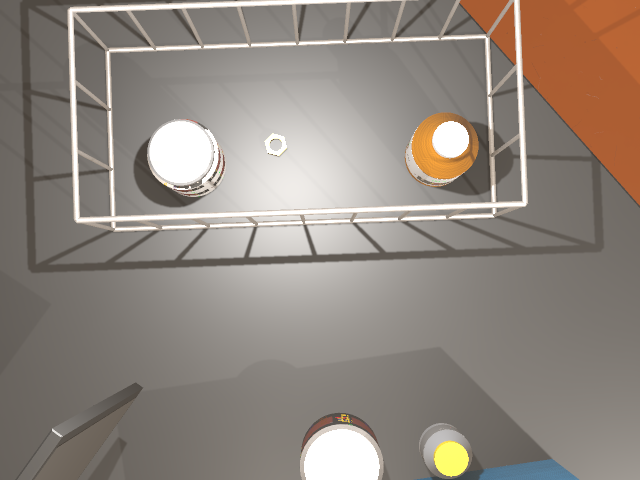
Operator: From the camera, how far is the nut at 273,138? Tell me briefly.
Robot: I'd estimate 1.27 m.
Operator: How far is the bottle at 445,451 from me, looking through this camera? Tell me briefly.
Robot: It's about 1.18 m away.
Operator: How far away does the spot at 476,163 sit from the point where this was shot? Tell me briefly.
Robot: It's about 1.28 m away.
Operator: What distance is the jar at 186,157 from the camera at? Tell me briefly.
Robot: The depth is 1.15 m.
